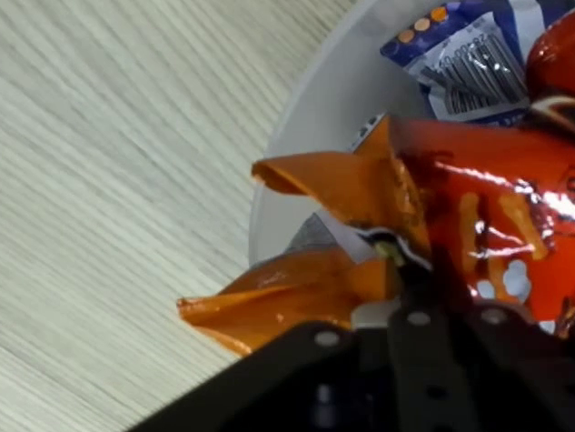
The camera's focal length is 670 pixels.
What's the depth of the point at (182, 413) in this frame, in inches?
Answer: 4.0 in
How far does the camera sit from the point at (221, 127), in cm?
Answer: 26.7 cm
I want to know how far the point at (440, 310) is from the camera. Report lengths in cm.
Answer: 13.2 cm
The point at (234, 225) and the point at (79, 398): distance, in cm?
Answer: 12.3 cm
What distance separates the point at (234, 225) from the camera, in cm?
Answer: 28.5 cm
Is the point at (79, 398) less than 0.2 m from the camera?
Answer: No
